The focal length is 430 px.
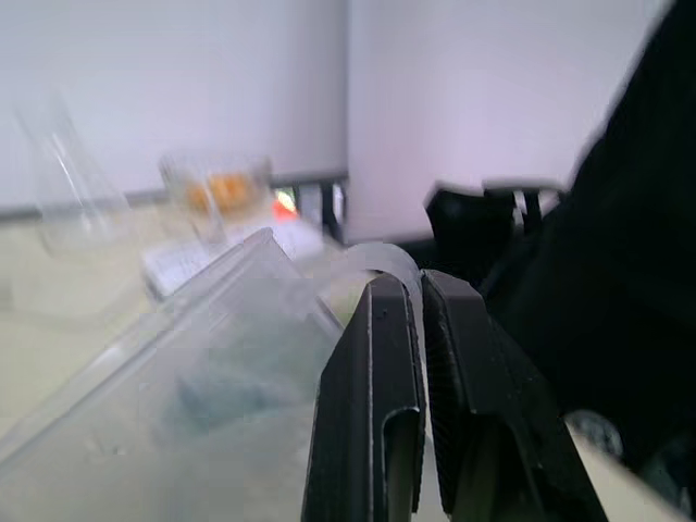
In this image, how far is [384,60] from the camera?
837 mm

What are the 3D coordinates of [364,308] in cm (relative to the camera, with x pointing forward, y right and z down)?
(7.8, 0.4, 0.8)

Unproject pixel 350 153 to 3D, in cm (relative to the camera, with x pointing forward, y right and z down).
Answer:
(89.1, 1.3, -22.1)

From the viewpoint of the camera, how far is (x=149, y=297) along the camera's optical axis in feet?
1.36

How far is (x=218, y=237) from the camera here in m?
0.50

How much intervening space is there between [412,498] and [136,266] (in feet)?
1.54

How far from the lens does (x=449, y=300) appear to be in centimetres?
7.7

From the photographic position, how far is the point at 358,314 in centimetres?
7.7

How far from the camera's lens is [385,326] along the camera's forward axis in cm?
7.1

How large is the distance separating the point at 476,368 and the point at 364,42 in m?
0.87

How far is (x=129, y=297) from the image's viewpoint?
0.41 metres

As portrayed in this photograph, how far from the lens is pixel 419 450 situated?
2.43 inches

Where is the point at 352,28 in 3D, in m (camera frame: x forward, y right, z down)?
(0.811, 0.016, -0.439)

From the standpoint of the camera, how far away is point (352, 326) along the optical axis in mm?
75

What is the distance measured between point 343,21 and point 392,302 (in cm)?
87.4
